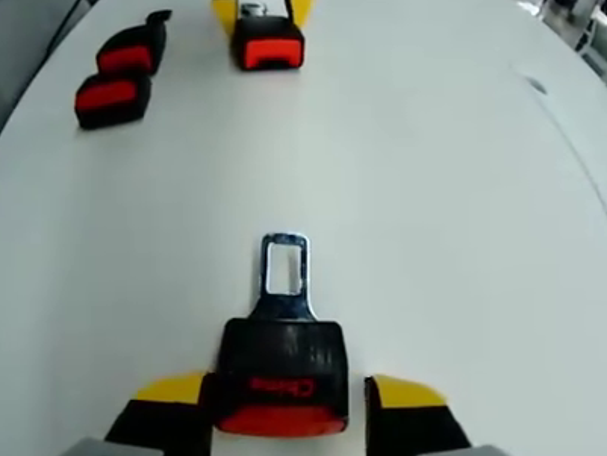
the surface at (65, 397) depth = 102 mm.
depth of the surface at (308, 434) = 99 mm.
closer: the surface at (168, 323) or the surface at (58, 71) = The surface at (168, 323).
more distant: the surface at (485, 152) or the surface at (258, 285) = The surface at (485, 152).
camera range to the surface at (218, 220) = 160 mm.
